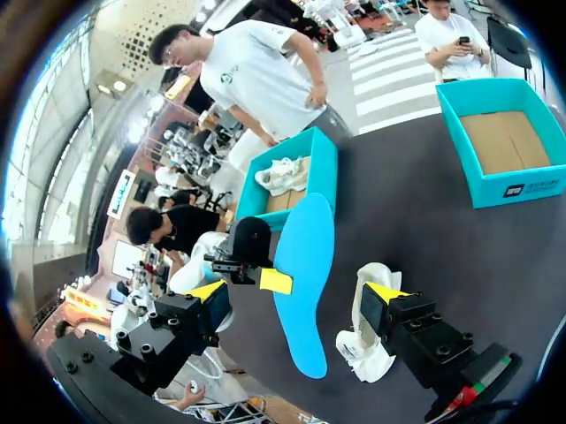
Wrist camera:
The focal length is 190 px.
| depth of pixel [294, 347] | 20.8 centimeters |
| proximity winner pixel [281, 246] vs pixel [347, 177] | pixel [281, 246] |
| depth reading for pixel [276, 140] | 97.2 centimeters |
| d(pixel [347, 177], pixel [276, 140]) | 56.1 centimeters |
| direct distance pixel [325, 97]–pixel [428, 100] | 131.1 centimeters |
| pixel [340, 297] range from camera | 46.1 centimeters |
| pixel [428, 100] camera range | 114.6 centimeters |
